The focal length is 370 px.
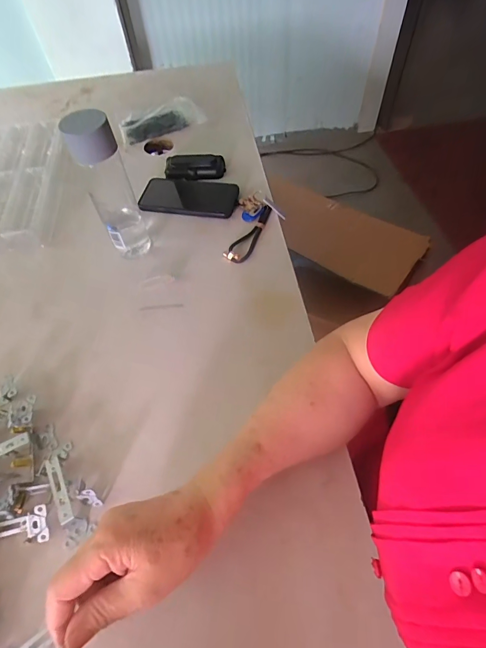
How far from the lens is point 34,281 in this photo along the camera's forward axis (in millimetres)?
560

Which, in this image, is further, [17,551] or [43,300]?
[43,300]

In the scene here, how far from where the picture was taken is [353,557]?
34.7 centimetres

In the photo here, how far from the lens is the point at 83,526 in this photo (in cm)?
37.5

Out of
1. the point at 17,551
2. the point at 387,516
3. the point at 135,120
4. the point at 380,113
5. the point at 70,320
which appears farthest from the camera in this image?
the point at 380,113

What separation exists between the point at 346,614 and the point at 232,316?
0.345 meters

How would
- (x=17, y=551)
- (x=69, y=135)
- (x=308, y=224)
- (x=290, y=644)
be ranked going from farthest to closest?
(x=308, y=224)
(x=69, y=135)
(x=17, y=551)
(x=290, y=644)

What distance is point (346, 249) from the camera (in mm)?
1240

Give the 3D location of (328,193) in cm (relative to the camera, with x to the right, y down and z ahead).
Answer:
(46.3, -70.4, 197.5)

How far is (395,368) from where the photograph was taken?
33.8 centimetres

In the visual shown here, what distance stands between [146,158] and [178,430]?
0.565 metres

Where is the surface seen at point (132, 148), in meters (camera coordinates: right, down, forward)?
(-0.226, -0.358, 0.746)

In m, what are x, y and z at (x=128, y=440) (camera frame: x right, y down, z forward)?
(-0.129, 0.133, 0.415)

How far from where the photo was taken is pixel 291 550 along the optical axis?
0.358 meters

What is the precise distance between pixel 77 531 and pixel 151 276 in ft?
1.085

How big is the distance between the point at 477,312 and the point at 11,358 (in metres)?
0.526

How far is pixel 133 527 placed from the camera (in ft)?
0.921

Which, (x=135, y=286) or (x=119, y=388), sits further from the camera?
(x=135, y=286)

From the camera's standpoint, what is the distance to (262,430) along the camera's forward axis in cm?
34.3

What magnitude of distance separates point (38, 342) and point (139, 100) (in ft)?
2.252

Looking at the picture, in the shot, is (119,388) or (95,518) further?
(119,388)

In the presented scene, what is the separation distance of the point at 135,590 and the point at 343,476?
0.707ft

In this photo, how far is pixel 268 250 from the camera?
1.894 feet
